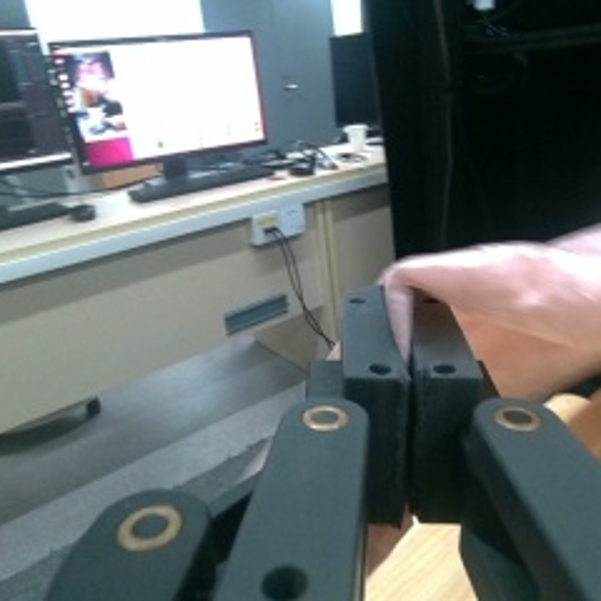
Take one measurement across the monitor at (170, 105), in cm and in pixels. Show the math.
Actual size ≈ 59.2 cm
Edges: (69, 112), (262, 100)
Apparent size = √((262 - 69)² + (112 - 100)²) = 193 px
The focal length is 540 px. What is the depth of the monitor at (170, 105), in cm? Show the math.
Distance = focal length · actual size / apparent size = 540 · 59.2 / 193 = 165.6 cm
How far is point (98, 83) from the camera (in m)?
1.499
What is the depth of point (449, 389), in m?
0.081
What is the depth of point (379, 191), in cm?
175.9
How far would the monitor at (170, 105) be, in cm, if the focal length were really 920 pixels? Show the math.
Distance = focal length · actual size / apparent size = 920 · 59.2 / 193 = 282.2 cm
